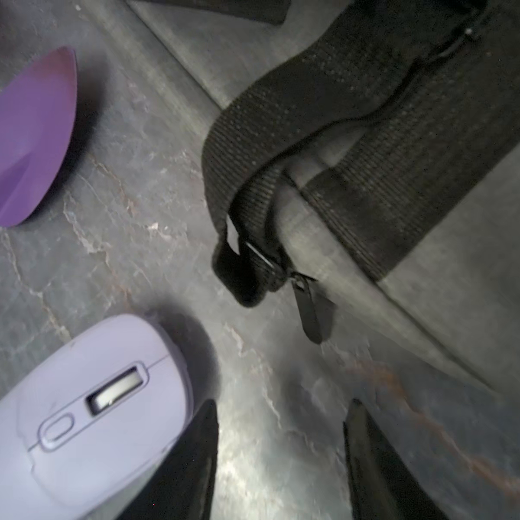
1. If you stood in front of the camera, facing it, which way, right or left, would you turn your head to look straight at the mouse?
right
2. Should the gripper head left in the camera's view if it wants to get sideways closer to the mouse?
yes
